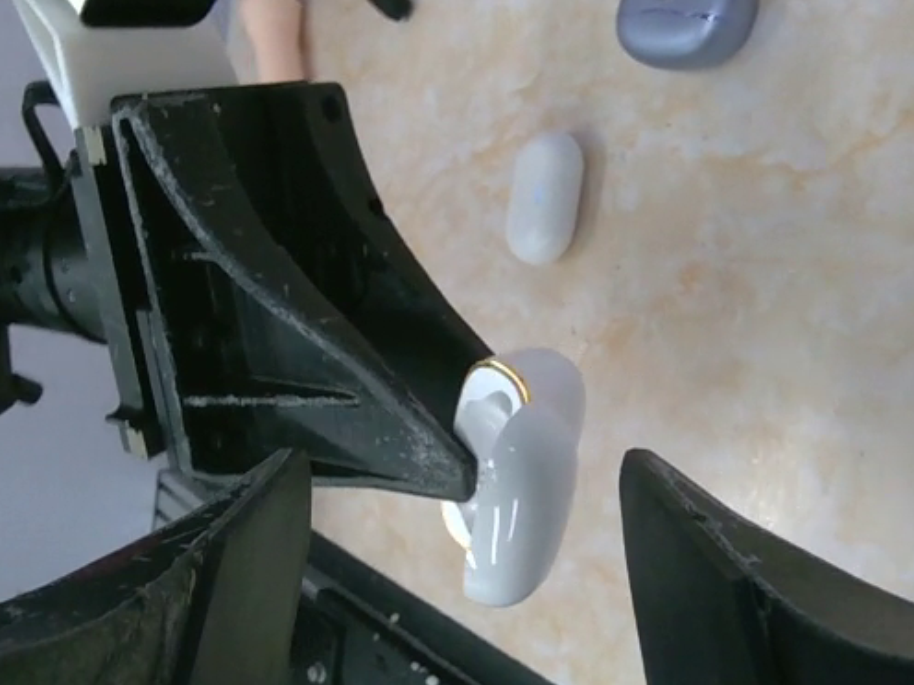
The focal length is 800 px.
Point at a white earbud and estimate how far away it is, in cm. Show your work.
Location: (522, 396)
Edges: (493, 604), (530, 351)
Span in pixels = √((530 - 493)² + (604 - 351)²) = 256 px
True span ≈ 5.9 cm
Distance = focal length · true span / span in pixels = 800 · 5.9 / 256 = 18.4 cm
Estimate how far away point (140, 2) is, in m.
0.20
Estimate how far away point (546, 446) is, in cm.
17.8
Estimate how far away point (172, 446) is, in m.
0.22
